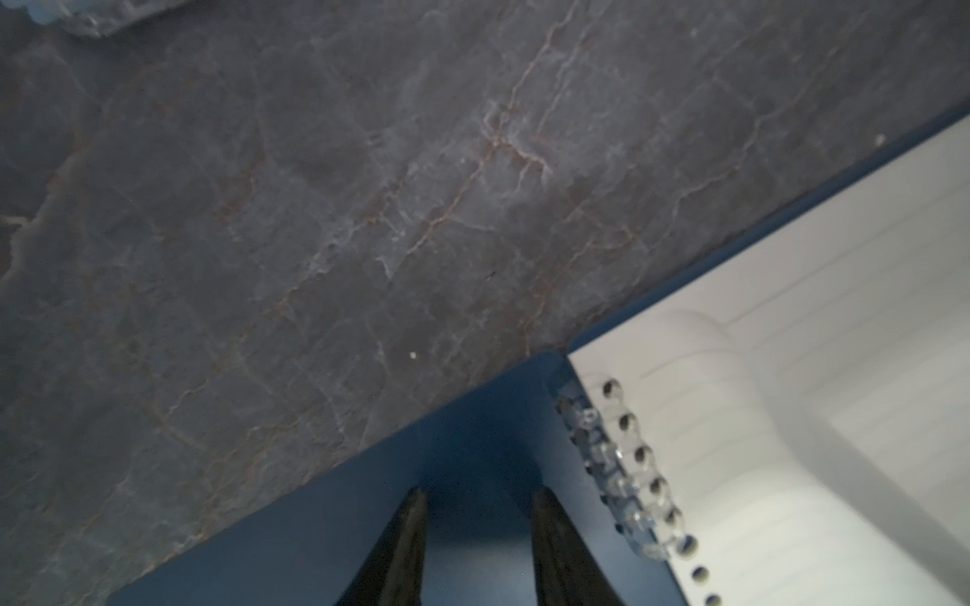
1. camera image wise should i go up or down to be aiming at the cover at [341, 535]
down
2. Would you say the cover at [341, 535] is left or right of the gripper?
left
